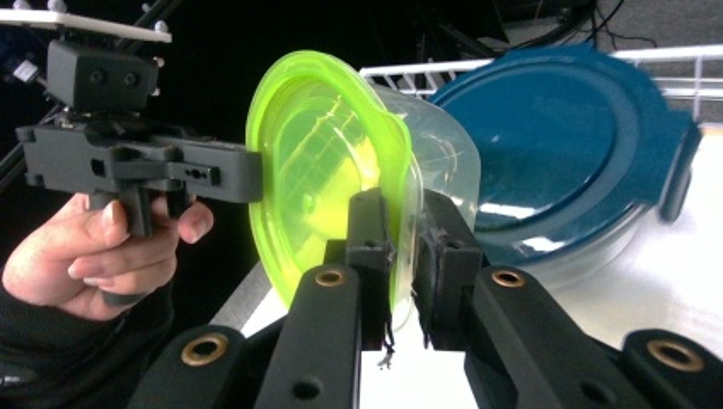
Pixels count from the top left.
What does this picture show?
A gripper holds a clear plastic container with a bright green lid, next to a container with a blue lid, while a person's hand holds another black device on the left.
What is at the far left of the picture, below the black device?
It is a person's hand gripping the device's handle.
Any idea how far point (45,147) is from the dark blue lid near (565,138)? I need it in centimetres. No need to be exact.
About 26cm
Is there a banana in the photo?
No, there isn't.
